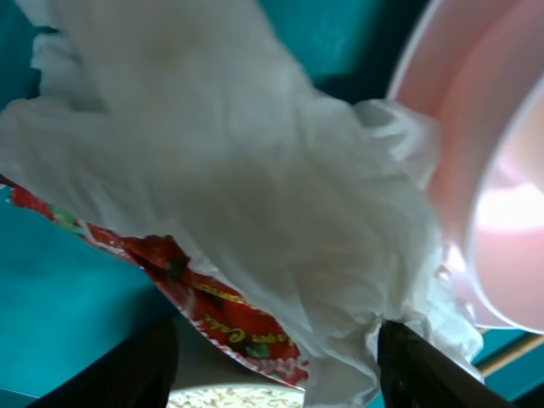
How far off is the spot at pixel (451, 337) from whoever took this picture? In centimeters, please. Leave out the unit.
10.7
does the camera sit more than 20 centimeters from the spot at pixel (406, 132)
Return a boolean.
False
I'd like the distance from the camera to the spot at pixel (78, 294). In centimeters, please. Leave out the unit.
15.2
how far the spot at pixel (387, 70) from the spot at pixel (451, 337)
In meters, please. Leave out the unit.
0.085
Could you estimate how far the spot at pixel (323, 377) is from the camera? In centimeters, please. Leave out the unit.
10.1
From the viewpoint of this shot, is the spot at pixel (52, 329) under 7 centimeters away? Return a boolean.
False
